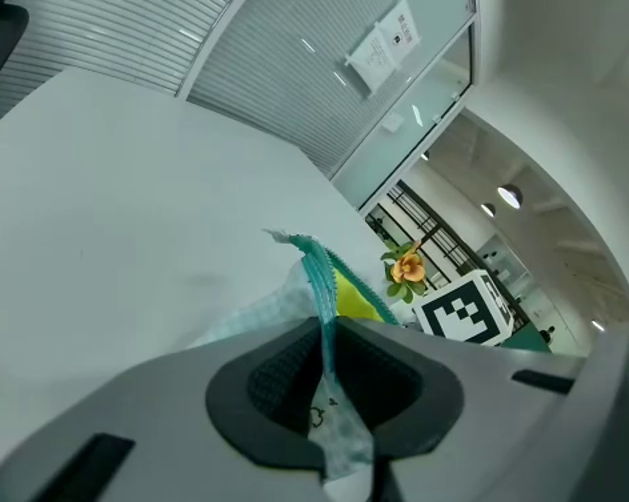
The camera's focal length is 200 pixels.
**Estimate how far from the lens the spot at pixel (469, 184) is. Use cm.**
326.2cm

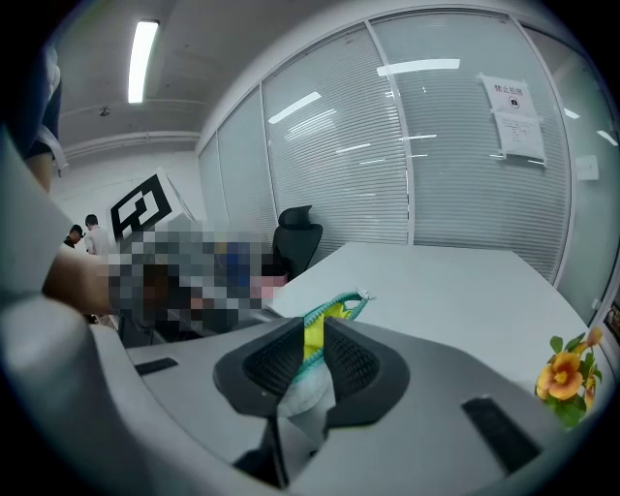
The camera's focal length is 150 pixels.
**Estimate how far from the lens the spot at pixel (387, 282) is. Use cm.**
45.4cm

